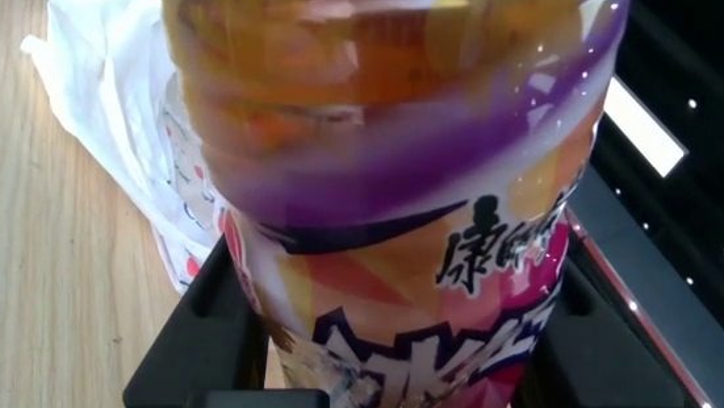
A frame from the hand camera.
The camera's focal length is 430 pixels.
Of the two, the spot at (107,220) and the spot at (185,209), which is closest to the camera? The spot at (107,220) is the nearer one.
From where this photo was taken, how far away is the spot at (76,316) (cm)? Close to 17.9 cm.
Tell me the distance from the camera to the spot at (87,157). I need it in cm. I'd estimate 23.3 cm.
